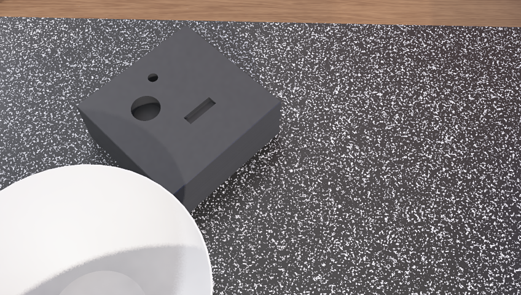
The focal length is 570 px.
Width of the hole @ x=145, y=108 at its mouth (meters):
0.021 m
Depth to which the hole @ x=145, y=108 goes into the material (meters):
0.011 m
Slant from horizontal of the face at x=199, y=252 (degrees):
72°
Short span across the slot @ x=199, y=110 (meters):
0.007 m
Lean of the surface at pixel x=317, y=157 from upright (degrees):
90°
